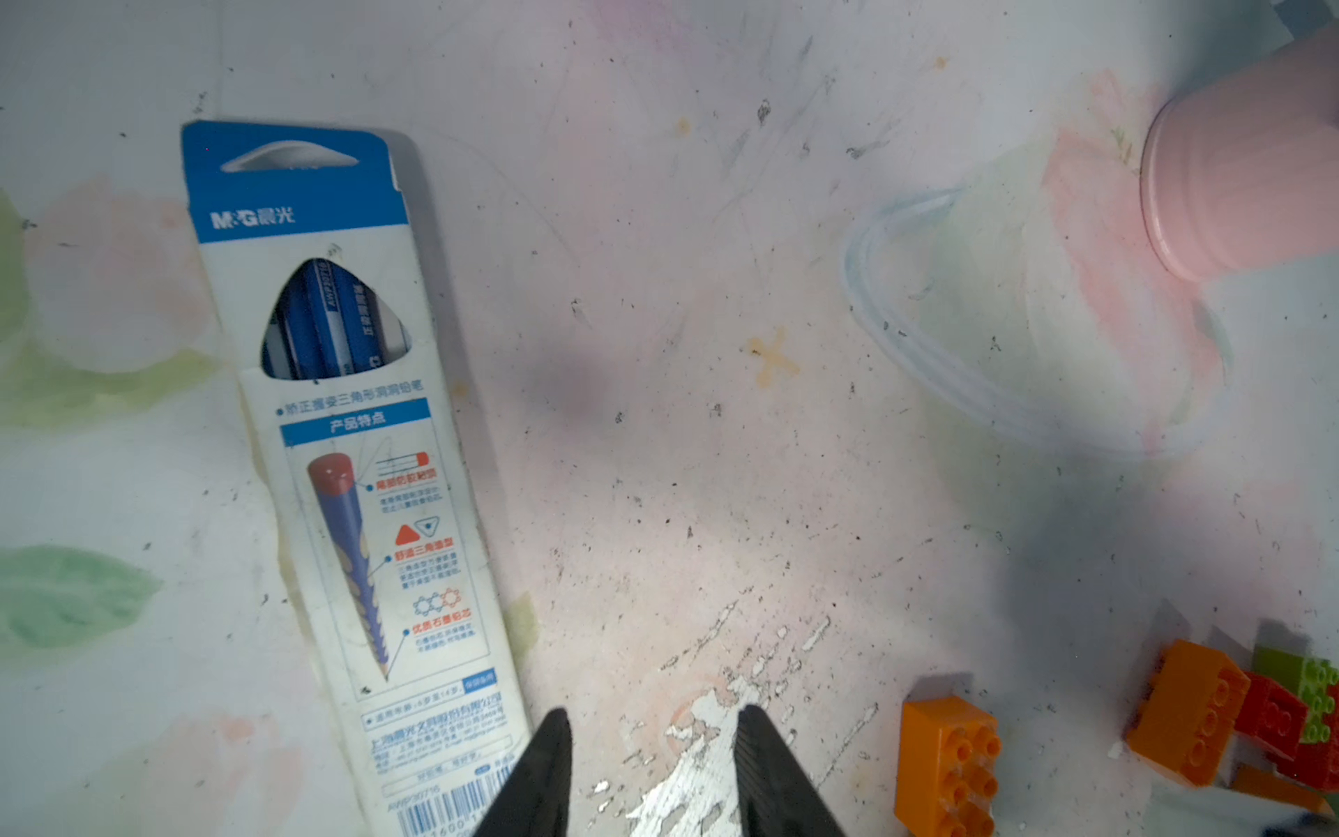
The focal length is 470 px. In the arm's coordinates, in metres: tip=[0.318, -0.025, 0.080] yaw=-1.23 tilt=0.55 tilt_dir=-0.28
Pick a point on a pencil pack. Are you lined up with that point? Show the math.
Pencil pack: pixel (347, 450)
Going straight down, the gripper lands at: (585, 596)
Gap right in the picture ≈ -0.066 m
Gap up in the picture ≈ 0.049 m
Picture right, in the arm's axes = (cos(yaw), sin(yaw)) = (cos(-1.23), sin(-1.23)) = (0.334, -0.942)
Picture up, in the arm's axes = (-sin(yaw), cos(yaw)) = (0.942, 0.334)
Move = gap right · picture right + gap up · picture up = -0.066 · (0.334, -0.942) + 0.049 · (0.942, 0.334) = (0.024, 0.079) m
Goal = tip + move = (0.318, -0.025) + (0.024, 0.079) = (0.342, 0.054) m
Length of the move = √(0.024² + 0.079²) = 0.083 m
Lined up (within 0.02 m)? 0.083 ≥ 0.02, so no
